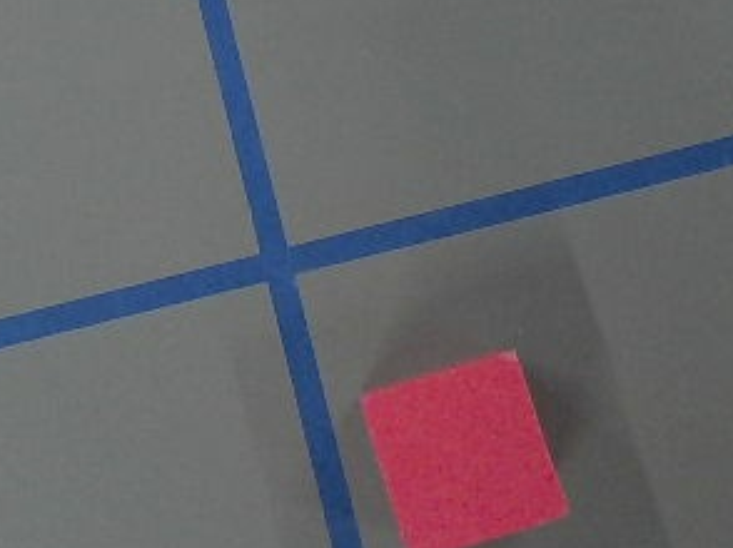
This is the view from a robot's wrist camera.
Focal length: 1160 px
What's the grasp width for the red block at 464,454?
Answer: 4.9cm
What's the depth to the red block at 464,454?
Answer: 34.3cm
